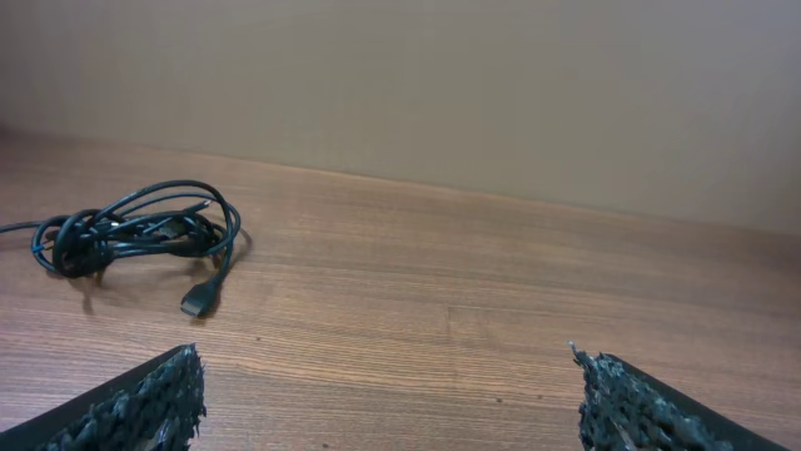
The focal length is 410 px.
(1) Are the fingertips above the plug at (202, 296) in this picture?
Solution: No.
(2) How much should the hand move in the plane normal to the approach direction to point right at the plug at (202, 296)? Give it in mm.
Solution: Left by 163 mm and down by 125 mm.
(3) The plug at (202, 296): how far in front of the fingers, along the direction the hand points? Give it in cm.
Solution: 20.2 cm.
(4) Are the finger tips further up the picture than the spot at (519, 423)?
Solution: Yes.
